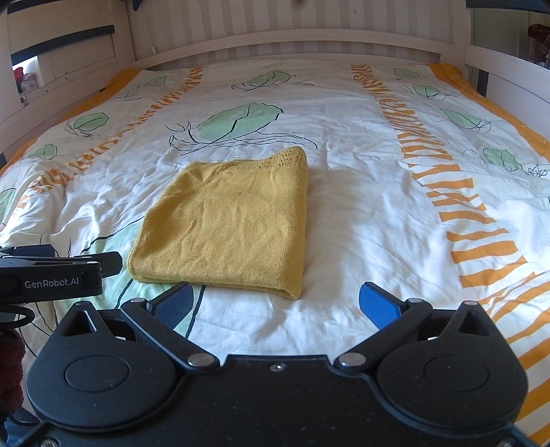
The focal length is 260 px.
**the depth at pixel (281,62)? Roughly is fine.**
45 inches.

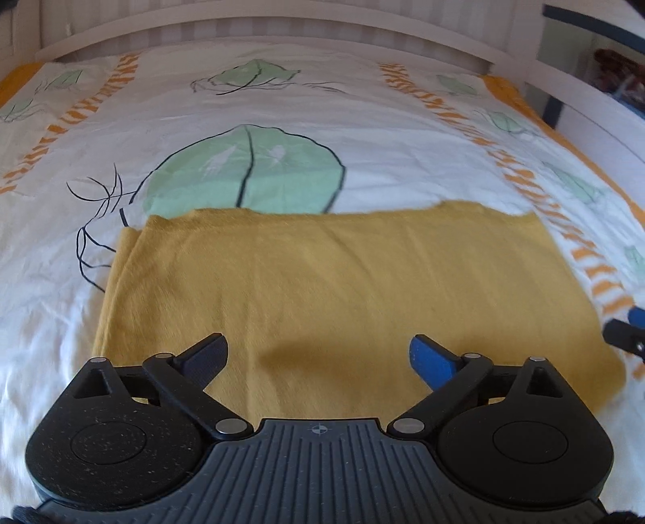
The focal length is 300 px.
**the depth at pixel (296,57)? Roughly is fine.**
30 inches.

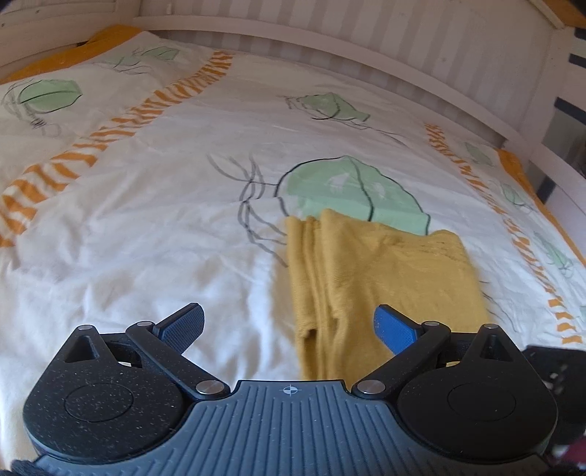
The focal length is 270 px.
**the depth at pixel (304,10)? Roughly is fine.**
31 inches.

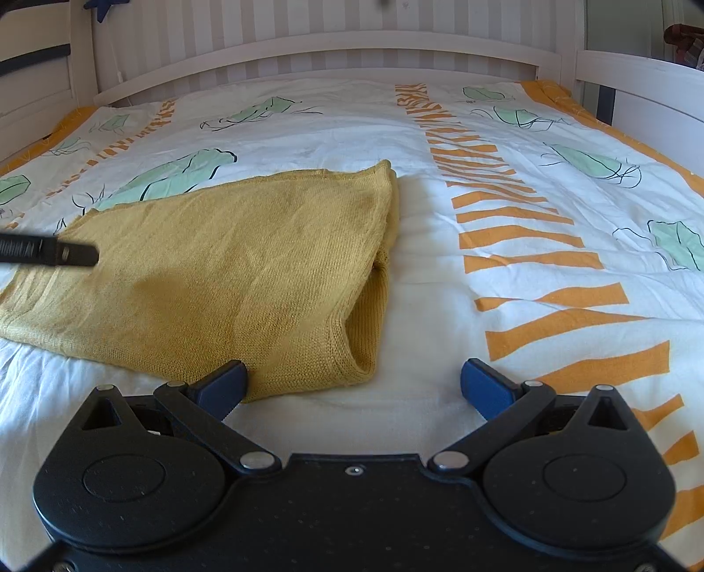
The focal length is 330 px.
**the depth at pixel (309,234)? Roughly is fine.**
9 inches.

